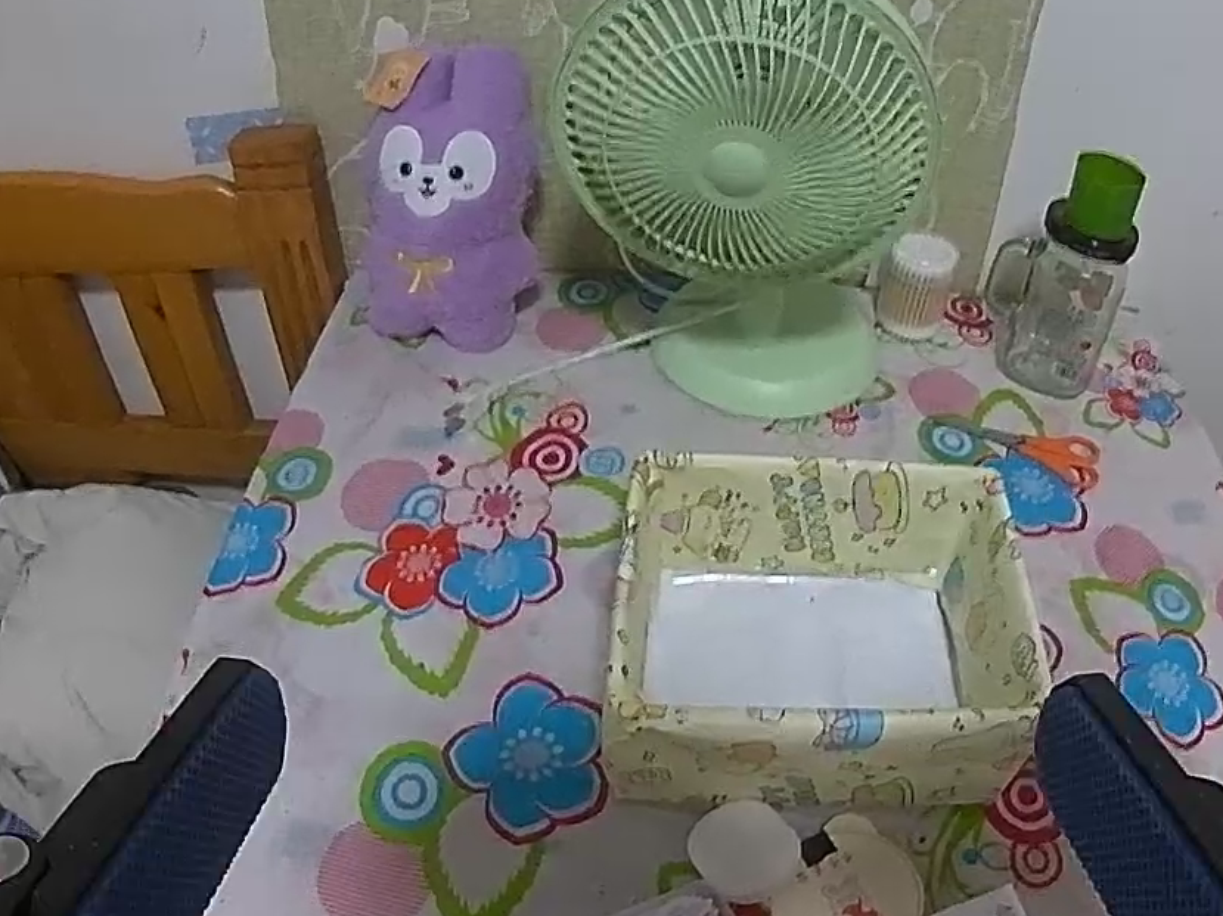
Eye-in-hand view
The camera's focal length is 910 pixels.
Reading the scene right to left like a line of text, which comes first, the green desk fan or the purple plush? the green desk fan
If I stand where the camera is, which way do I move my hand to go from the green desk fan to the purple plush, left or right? left
